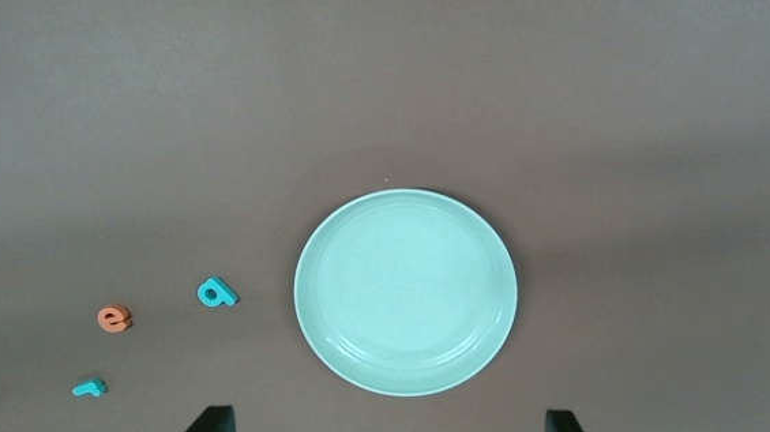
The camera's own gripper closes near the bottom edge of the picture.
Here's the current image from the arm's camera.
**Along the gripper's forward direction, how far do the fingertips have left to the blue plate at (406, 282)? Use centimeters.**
The blue plate at (406, 282) is 32.4 centimeters ahead.

